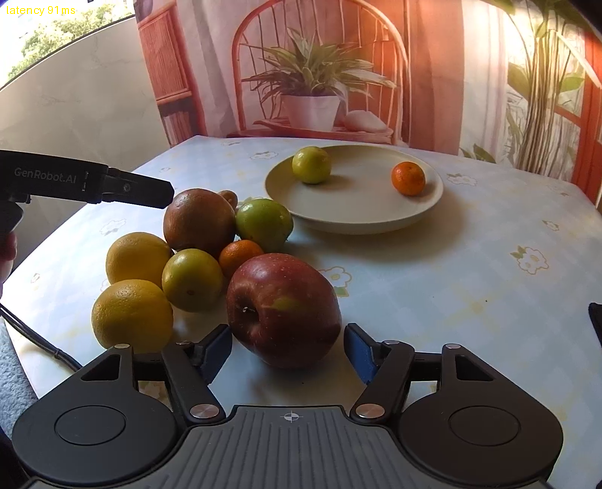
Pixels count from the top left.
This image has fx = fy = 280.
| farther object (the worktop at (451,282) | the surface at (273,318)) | worktop at (451,282) |
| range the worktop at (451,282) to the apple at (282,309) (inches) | 5.9 |
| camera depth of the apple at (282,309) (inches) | 4.6 |
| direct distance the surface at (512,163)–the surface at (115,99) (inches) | 48.3 |
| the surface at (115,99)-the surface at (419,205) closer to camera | surface at (419,205) |
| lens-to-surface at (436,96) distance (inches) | 16.6 |
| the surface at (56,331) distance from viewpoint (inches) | 8.1 |
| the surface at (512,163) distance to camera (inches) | 16.6 |
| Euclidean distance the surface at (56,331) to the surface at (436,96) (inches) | 27.0 |
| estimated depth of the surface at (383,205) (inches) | 10.8 |
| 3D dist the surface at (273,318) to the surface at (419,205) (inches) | 8.6 |
